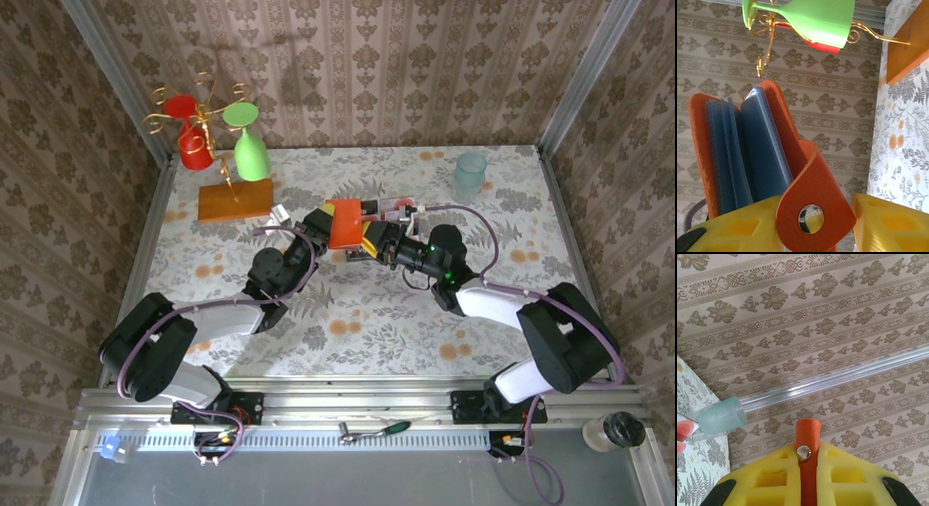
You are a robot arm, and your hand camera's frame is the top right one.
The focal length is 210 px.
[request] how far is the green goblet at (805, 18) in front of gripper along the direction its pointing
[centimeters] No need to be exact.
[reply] roughly 30 cm
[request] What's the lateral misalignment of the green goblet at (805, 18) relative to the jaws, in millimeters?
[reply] 18 mm to the left
